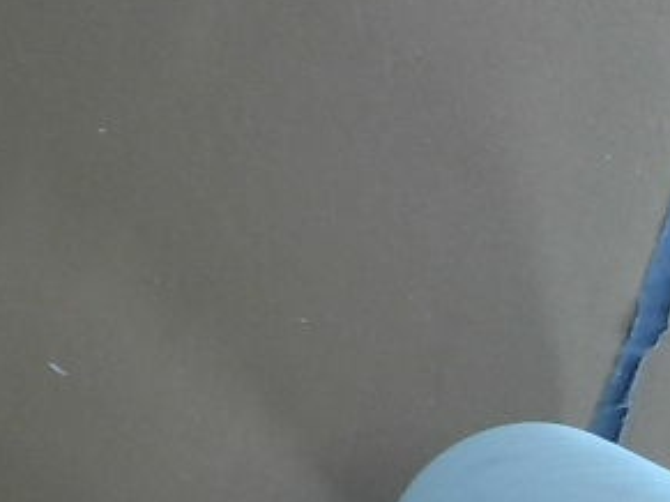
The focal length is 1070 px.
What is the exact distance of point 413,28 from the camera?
0.225m

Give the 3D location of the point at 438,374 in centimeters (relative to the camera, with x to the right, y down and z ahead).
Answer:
(2.3, 2.7, 23.9)

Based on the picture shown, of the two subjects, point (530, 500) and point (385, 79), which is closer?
point (530, 500)

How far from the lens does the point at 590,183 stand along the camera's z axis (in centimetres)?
23.5

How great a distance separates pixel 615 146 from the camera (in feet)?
0.770

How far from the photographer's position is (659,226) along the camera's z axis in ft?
0.785

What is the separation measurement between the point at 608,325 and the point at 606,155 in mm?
38

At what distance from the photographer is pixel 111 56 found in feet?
0.716

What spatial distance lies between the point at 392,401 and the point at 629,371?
0.177ft

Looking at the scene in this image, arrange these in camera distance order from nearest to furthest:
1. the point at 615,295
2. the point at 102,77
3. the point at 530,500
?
the point at 530,500
the point at 102,77
the point at 615,295

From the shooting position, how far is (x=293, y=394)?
236 mm

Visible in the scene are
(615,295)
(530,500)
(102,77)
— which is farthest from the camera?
(615,295)

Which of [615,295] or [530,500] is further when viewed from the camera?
[615,295]

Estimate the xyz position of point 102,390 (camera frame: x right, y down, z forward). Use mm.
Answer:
(-49, 29, 230)

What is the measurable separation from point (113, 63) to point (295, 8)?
0.130 feet

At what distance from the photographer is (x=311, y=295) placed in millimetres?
232

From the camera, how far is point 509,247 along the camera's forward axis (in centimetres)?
23.6

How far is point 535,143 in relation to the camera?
232 mm

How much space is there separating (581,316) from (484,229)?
0.030 metres

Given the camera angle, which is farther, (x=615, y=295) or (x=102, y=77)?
(x=615, y=295)

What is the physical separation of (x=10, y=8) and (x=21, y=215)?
43 millimetres

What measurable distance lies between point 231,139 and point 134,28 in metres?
0.030

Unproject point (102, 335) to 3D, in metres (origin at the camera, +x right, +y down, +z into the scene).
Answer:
(-0.049, 0.018, 0.228)
